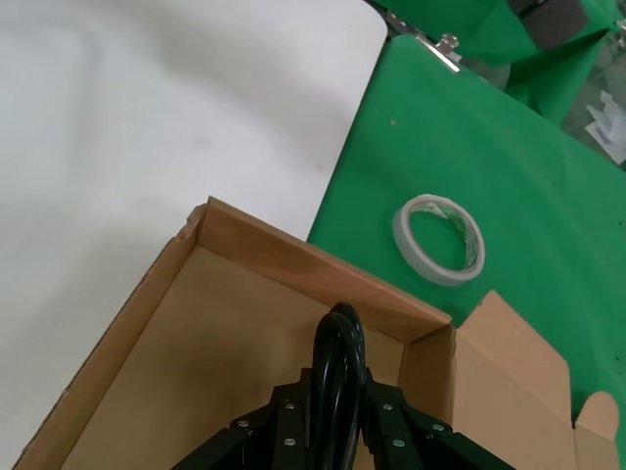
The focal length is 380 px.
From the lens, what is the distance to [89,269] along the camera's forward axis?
9.17 inches

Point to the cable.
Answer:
(337,338)

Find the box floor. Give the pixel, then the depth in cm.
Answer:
(187, 363), 22.7 cm

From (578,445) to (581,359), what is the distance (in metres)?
0.085

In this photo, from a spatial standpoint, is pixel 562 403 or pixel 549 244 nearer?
pixel 562 403

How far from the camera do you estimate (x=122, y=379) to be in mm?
211

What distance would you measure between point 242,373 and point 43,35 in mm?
303

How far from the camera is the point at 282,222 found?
12.00 inches

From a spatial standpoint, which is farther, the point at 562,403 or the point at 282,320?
the point at 562,403

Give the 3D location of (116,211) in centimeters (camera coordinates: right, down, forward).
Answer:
(-13.3, -1.7, 25.6)

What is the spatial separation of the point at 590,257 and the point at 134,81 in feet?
1.707

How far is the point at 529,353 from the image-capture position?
29.9 centimetres

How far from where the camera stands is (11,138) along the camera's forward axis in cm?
25.1

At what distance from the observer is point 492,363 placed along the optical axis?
267 millimetres

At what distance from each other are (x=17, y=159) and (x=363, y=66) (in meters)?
0.360

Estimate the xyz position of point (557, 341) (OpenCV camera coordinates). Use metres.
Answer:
(0.233, 0.100, 0.365)

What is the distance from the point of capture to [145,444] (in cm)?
20.1

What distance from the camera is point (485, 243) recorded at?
390mm

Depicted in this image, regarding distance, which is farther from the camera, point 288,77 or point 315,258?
point 288,77
